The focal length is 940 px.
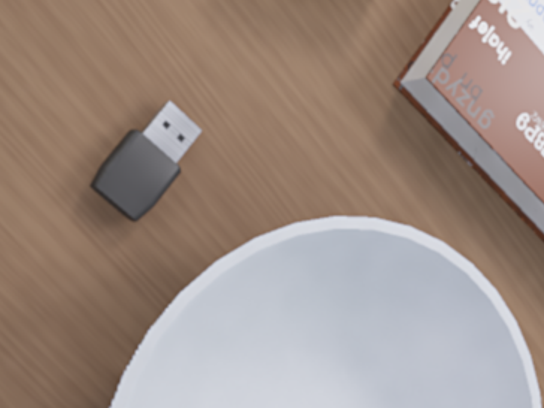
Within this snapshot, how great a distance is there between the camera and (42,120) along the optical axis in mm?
242

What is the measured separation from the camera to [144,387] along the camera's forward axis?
236 mm

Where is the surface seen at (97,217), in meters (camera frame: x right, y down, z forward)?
(-0.046, 0.004, 0.248)

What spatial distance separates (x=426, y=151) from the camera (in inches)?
11.55

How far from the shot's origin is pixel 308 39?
27.5cm

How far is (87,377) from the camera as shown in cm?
24.7

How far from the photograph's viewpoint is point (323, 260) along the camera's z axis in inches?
10.14

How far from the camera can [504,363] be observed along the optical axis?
27.1 cm

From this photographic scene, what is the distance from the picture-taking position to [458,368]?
0.279m

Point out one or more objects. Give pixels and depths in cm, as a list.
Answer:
- bowl [307, 371]: 27.0 cm
- plug [145, 163]: 24.6 cm
